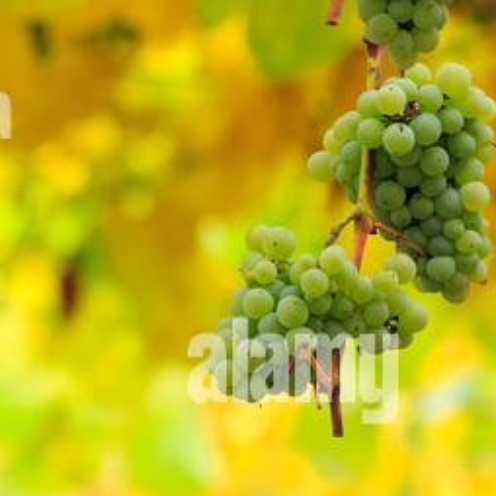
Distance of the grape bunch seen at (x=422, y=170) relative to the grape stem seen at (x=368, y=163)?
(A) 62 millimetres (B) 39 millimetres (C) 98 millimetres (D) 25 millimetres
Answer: D
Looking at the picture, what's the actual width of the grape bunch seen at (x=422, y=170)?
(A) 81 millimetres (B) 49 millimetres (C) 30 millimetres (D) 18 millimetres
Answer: A
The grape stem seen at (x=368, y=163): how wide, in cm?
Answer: 0.5 centimetres
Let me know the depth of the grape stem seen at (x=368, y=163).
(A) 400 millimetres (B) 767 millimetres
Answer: B
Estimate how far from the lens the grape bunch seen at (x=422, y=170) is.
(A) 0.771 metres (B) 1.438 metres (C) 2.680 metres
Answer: A
